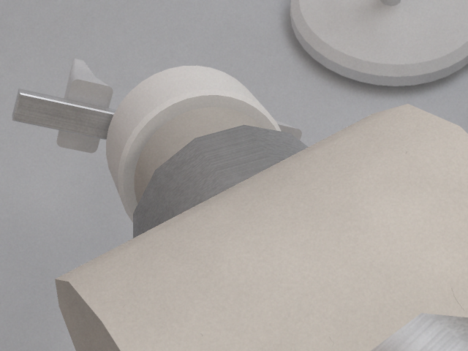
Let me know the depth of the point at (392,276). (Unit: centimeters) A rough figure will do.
The depth is 22 cm.
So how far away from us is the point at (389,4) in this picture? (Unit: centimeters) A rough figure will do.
About 61 cm.
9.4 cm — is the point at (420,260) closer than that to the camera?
no
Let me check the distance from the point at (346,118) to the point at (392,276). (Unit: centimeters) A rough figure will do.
Approximately 37 cm.
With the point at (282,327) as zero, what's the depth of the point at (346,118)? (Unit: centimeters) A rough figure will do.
It's 37 cm deeper.
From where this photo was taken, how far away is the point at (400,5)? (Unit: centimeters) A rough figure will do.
Roughly 61 cm from the viewpoint.
